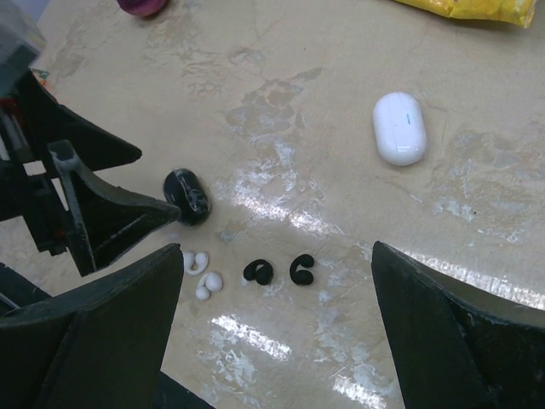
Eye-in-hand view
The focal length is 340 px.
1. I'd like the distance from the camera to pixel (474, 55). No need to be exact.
0.29 meters
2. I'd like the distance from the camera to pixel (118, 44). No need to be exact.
0.49 meters
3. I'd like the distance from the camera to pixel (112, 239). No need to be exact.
0.24 meters
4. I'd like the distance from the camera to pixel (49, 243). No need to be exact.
0.22 meters
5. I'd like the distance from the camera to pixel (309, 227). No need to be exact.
0.30 meters
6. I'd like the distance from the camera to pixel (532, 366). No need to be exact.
0.06 meters
